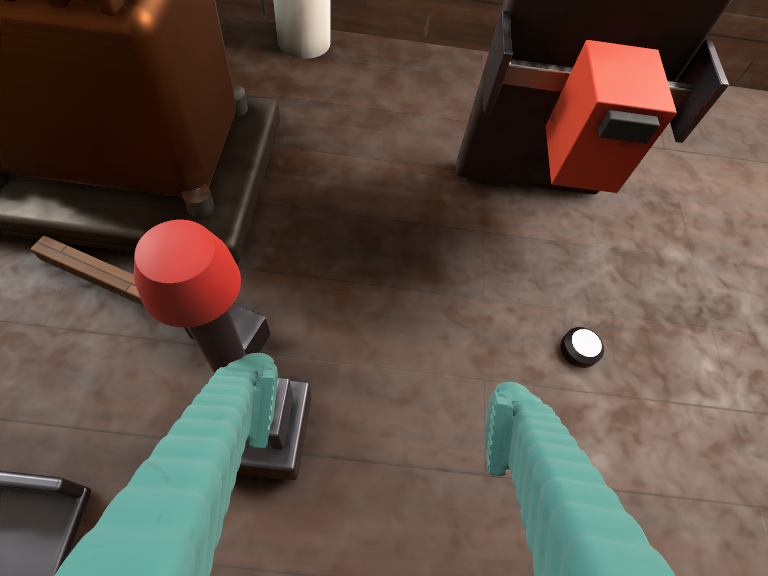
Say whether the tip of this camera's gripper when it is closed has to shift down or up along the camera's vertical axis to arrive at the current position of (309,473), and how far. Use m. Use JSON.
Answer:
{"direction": "down", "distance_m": 0.142}

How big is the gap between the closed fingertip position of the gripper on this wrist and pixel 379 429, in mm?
330

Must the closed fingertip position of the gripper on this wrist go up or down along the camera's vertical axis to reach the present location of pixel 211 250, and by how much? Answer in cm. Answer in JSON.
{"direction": "up", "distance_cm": 9.1}

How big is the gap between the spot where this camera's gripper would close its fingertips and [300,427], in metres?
0.276

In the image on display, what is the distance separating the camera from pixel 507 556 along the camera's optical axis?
1.811 ft

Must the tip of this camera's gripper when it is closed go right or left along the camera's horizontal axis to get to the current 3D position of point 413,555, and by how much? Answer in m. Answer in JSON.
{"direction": "right", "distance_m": 0.034}

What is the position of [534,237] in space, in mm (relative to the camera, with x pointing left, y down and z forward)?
(-233, -78, 777)

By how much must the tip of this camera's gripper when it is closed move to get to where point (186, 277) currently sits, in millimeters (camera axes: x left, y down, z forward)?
(99, -77, -40)

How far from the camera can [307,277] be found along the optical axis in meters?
0.706

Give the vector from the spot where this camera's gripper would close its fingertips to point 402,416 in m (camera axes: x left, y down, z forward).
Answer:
(-0.024, 0.087, 0.325)

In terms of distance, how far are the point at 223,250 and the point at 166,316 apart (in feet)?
0.153

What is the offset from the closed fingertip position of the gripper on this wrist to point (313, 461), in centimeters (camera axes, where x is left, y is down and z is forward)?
(8.1, 13.1, 28.9)

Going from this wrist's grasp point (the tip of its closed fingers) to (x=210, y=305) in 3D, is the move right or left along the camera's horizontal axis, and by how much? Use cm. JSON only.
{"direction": "left", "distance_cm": 9.3}

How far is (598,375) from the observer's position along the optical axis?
2.198 feet

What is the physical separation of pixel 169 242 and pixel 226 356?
0.123 metres

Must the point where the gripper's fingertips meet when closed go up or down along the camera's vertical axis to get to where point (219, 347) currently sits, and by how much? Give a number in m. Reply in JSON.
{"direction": "up", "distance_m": 0.031}

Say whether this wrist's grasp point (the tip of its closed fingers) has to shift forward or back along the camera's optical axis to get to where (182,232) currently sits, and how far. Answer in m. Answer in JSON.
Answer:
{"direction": "back", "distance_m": 0.029}

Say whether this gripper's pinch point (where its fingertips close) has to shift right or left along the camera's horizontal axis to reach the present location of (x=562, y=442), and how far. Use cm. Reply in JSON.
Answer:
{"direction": "right", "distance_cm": 7.5}

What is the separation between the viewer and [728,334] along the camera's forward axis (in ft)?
2.363

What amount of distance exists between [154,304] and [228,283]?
0.039 metres
